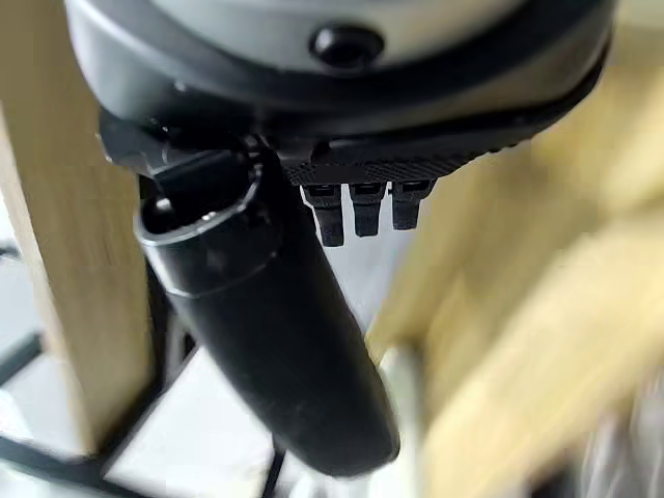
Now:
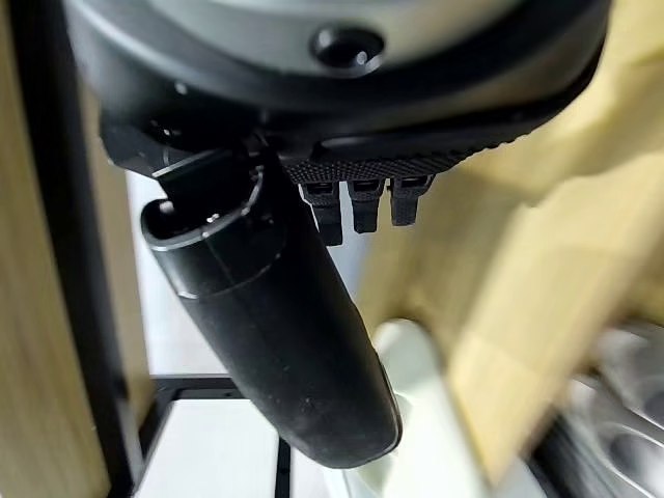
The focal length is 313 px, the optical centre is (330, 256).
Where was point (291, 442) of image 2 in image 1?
on the gripper
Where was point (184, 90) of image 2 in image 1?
on the gripper
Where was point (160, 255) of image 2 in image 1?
on the gripper
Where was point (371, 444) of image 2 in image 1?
on the gripper
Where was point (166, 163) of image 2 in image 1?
on the gripper
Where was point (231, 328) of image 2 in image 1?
on the gripper
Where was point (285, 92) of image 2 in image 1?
on the gripper
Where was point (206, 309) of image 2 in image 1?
on the gripper
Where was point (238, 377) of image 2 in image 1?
on the gripper
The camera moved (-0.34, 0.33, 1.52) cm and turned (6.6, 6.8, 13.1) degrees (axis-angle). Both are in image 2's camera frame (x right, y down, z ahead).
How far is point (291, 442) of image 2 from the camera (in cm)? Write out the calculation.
Same point in image 1: it moves with the camera, so can't triangulate
Depth by eye ≈ 8.5 cm
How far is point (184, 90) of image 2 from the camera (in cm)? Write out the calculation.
Same point in image 1: it moves with the camera, so can't triangulate
Depth by eye ≈ 4.6 cm
